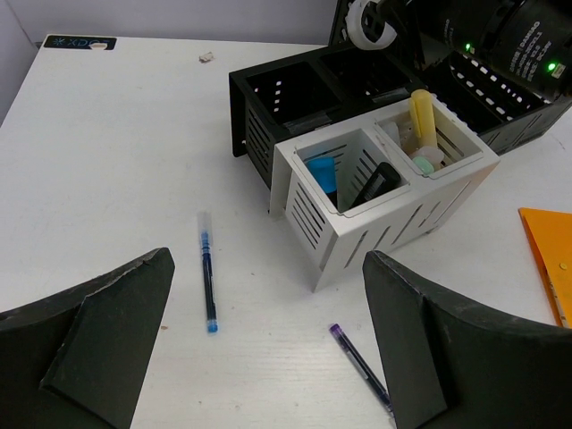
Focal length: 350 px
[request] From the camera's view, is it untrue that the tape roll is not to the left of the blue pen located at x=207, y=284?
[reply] No.
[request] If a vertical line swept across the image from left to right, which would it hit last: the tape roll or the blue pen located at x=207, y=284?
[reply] The tape roll.
